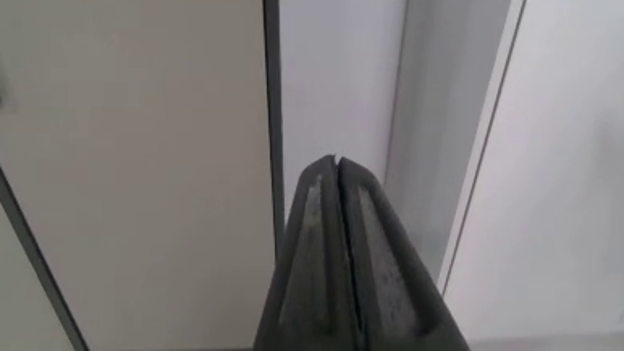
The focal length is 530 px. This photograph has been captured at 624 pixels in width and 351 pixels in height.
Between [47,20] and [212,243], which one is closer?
[47,20]

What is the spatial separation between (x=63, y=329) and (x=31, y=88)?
25.0 cm

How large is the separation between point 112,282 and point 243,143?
179 mm

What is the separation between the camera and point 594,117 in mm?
355

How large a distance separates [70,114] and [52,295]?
187 mm

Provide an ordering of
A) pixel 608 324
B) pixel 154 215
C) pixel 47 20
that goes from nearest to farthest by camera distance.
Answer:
pixel 47 20
pixel 154 215
pixel 608 324

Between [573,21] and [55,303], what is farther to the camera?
[55,303]

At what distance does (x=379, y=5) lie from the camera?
509 millimetres

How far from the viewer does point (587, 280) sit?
476mm

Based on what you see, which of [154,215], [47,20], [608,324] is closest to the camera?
[47,20]

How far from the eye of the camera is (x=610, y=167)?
15.24 inches

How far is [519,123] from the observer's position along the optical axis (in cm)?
35.5

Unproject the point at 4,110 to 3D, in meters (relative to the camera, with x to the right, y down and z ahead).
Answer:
(-0.186, -0.039, 0.313)

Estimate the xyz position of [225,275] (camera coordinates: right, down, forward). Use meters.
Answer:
(-0.071, 0.082, 0.429)

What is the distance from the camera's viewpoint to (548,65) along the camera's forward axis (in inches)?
12.88

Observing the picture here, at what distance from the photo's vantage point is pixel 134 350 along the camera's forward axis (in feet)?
1.607

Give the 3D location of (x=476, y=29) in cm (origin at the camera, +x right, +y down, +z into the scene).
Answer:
(10.8, -9.6, 35.9)

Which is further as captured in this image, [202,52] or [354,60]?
[354,60]

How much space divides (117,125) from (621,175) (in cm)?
35.5

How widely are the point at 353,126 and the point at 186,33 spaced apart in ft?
1.088

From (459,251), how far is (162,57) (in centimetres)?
27.7

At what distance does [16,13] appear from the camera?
0.274 meters

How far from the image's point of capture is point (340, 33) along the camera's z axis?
52.4 centimetres
